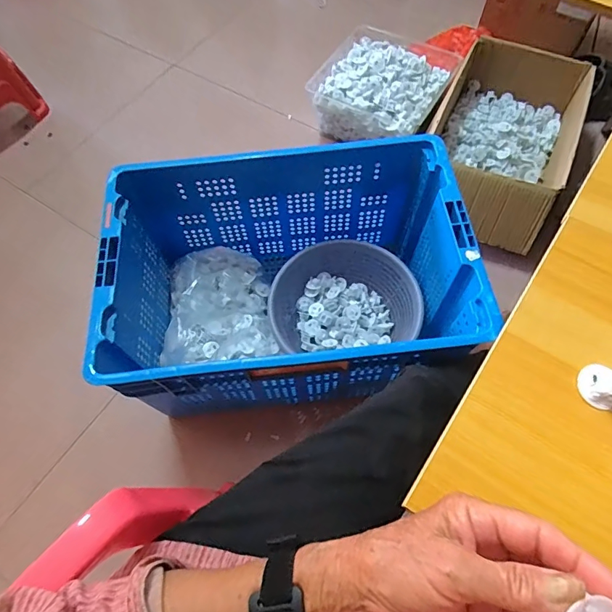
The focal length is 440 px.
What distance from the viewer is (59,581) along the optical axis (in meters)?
0.323

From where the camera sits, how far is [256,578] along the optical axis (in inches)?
10.88

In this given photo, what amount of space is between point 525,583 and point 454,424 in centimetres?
11.5

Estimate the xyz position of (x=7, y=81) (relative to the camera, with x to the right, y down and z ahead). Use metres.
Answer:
(-0.780, -0.587, 1.151)

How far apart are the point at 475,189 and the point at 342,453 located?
0.698m

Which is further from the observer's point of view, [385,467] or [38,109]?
[38,109]

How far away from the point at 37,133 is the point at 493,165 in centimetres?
123.1

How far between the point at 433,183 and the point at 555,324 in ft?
1.516

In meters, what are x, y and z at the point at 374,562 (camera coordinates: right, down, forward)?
(0.038, 0.143, 0.243)

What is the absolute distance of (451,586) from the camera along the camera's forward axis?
22.4 cm

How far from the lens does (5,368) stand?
3.930ft

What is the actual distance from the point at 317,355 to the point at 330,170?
1.212 ft

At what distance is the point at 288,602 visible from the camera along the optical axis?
260 millimetres

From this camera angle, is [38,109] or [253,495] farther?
[38,109]

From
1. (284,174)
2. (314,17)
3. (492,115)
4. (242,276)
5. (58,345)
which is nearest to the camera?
(284,174)

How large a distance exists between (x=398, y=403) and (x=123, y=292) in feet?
1.491

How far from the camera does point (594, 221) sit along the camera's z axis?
1.331ft

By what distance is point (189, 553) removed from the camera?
38.6cm

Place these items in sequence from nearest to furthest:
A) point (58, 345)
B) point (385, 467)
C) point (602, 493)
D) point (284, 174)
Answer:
point (602, 493) → point (385, 467) → point (284, 174) → point (58, 345)

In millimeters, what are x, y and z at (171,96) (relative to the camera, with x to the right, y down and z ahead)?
(-400, -625, 1310)

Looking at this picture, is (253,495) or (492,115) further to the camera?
(492,115)

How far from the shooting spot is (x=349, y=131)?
3.734ft

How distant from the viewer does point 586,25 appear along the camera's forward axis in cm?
123.4
